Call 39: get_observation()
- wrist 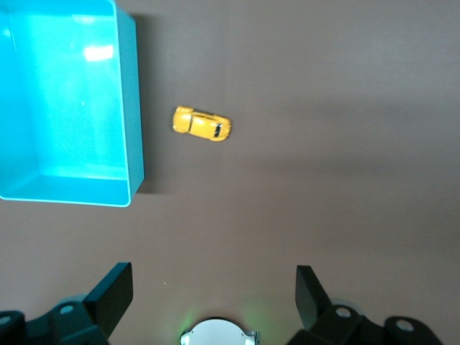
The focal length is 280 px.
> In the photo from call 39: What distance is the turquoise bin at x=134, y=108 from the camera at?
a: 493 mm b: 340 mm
a
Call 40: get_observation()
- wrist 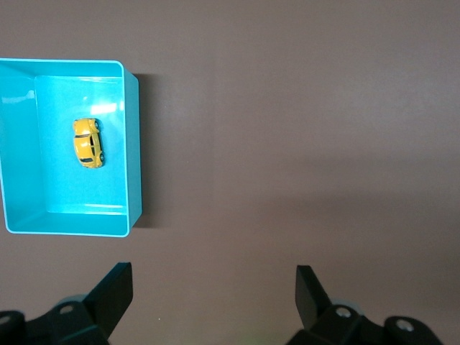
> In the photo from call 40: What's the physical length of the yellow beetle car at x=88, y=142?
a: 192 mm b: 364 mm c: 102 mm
c
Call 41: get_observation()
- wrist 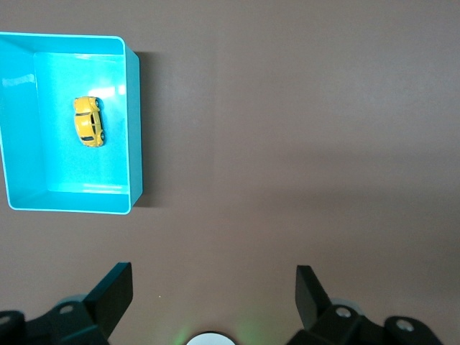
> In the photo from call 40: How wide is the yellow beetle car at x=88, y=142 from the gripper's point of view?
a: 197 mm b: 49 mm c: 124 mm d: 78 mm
b
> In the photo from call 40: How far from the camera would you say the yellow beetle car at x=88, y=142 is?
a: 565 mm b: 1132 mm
a
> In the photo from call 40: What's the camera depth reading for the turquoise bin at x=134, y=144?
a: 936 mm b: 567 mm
b
